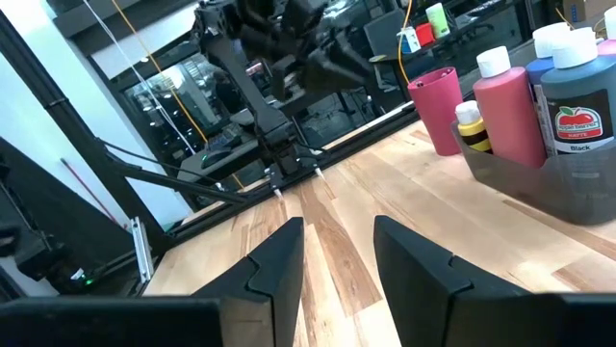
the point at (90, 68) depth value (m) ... 3.444
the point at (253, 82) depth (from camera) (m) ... 0.700
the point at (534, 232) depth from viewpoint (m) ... 0.310
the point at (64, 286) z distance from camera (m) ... 0.761
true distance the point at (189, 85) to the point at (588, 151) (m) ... 4.069
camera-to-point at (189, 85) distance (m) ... 3.766
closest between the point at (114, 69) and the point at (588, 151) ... point at (588, 151)
